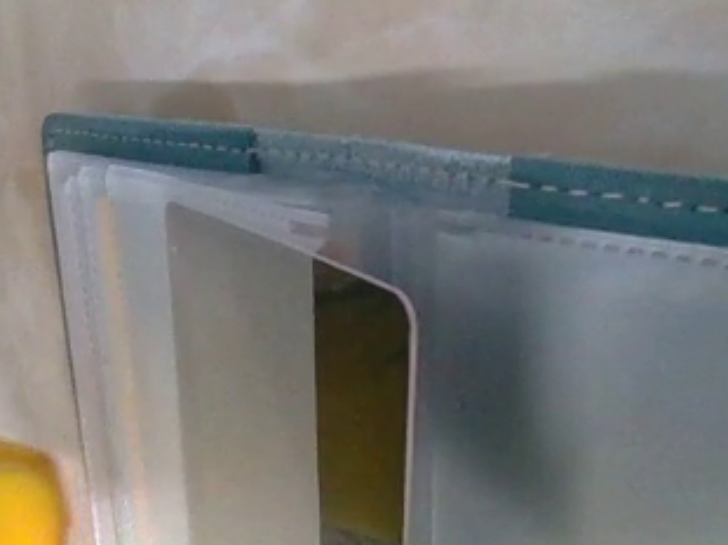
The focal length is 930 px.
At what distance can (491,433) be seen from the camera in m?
0.101

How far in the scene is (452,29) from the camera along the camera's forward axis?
103mm

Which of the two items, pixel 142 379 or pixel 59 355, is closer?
pixel 142 379

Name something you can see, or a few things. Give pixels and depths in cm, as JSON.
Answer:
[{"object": "pale credit card", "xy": [362, 428], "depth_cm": 11.1}]

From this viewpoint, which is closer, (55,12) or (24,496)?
(24,496)

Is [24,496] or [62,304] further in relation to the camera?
[62,304]

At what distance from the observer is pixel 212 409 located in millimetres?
140

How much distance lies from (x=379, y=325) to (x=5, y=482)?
68 millimetres

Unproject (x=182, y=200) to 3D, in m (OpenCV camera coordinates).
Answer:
(-0.026, -0.010, 0.135)

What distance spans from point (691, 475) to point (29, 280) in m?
0.146

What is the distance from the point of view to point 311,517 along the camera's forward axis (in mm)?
122

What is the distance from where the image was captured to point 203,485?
0.145 meters

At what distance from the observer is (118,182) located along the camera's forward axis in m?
0.150

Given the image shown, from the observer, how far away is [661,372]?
0.281ft

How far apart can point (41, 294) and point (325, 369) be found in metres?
0.095

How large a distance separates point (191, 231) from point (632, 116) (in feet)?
0.232

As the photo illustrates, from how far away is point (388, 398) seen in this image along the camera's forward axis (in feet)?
0.344

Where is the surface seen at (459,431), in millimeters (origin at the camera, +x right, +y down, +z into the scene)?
(11, 18, 104)
